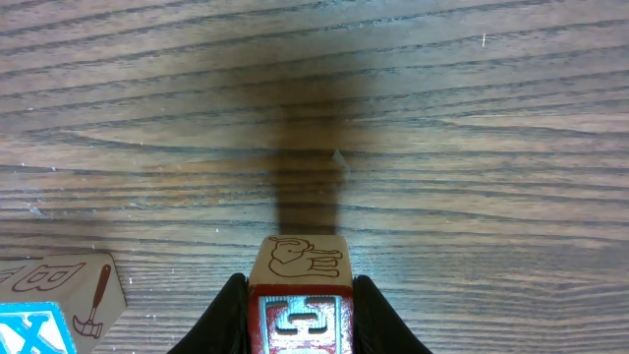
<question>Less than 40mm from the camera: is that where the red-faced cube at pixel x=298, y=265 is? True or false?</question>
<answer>False</answer>
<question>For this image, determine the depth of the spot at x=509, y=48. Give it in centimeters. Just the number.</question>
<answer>10.7</answer>
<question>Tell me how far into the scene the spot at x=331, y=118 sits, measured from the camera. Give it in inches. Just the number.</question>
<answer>4.6</answer>
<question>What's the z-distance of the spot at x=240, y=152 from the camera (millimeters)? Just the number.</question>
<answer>121</answer>
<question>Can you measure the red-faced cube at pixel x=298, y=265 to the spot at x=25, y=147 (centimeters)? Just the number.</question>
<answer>11.7</answer>
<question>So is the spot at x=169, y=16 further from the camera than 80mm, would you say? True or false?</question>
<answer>True</answer>
